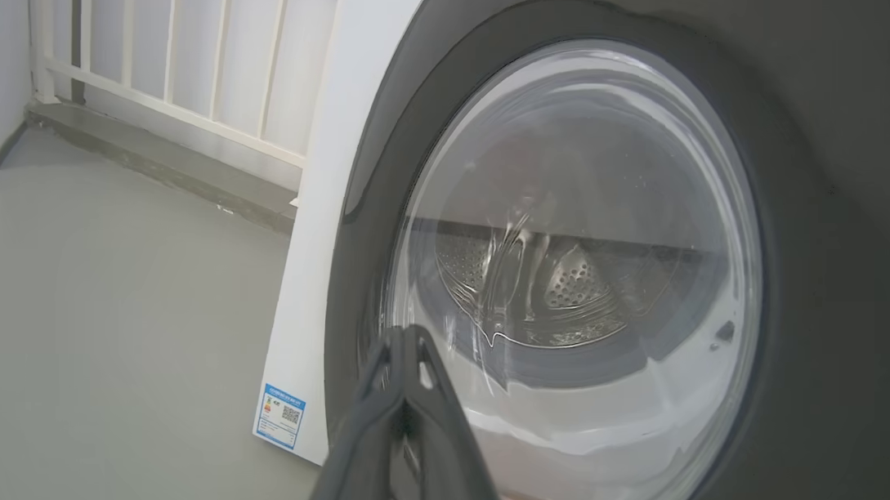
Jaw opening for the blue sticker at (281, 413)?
6.9 cm
